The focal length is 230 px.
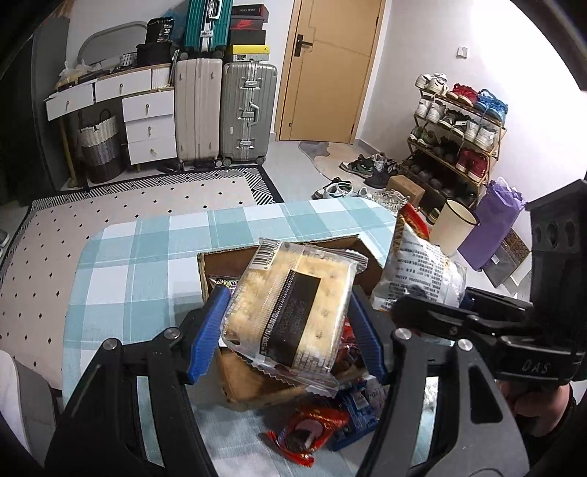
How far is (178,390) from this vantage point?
0.050 m

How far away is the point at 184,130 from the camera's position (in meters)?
1.289

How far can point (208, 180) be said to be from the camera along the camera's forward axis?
1393 millimetres

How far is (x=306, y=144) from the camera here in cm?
220.0

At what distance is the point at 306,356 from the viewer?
0.096 meters

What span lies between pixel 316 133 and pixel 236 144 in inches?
45.20

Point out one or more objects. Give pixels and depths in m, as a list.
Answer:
- open cardboard box (235, 263): 0.257 m
- checked blue tablecloth (147, 250): 0.355 m

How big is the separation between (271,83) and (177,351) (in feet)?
5.148

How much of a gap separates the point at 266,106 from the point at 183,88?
574 mm

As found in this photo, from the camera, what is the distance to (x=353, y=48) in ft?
5.557

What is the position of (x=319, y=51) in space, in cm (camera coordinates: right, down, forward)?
(30.8, -171.4, 163.7)

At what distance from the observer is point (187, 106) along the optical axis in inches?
46.67

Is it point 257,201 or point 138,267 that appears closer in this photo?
point 138,267

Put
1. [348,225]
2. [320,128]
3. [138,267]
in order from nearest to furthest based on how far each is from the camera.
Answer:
[138,267]
[348,225]
[320,128]

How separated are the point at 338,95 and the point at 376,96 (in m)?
0.477

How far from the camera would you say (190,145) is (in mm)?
1377

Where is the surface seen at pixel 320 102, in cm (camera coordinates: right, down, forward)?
(34.5, -132.9, 205.3)

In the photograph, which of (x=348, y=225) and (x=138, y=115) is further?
(x=138, y=115)
